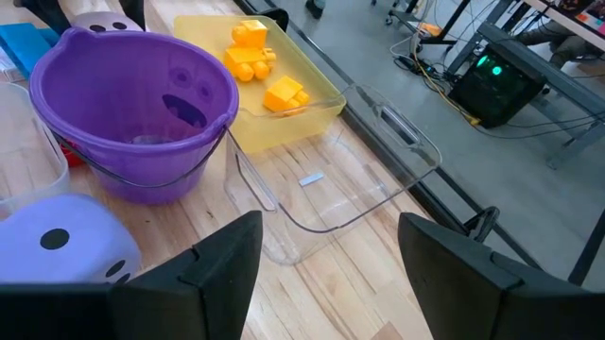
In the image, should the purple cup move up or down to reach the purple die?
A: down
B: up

A

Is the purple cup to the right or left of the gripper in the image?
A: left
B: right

A

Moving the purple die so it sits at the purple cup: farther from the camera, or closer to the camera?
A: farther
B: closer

A

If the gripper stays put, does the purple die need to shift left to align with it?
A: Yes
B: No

B

